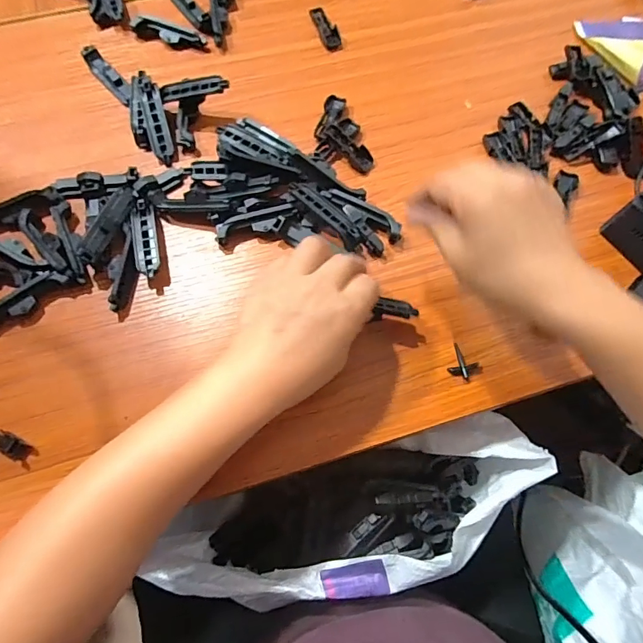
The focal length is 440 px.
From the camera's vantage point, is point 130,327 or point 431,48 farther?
point 431,48

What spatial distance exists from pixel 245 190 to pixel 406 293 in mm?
158

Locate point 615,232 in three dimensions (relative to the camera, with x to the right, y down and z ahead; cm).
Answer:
(25.0, -7.5, 37.5)

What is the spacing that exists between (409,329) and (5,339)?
31.3 cm

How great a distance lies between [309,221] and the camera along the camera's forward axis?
371 millimetres

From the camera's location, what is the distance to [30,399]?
32.0cm

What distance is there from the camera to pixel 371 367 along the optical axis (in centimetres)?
33.9

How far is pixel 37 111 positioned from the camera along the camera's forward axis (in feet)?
1.357

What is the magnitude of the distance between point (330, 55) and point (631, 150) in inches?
11.64

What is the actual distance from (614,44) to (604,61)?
0.016 meters

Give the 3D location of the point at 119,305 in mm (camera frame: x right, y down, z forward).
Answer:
(-159, -12, 341)

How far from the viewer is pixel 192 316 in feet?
1.143

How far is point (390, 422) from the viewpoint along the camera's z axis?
324mm

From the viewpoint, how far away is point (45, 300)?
34.4cm

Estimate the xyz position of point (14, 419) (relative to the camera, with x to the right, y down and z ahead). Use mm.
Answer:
(-226, 72, 318)

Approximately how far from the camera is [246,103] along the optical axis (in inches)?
16.68

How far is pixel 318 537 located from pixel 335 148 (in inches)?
13.58

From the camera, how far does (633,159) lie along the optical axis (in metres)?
0.400

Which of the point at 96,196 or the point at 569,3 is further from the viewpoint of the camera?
the point at 569,3

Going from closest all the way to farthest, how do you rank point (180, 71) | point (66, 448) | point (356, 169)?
1. point (66, 448)
2. point (356, 169)
3. point (180, 71)

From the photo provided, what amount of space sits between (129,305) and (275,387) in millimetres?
161

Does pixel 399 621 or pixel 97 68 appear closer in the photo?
pixel 399 621

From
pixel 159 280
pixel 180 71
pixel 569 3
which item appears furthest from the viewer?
pixel 569 3
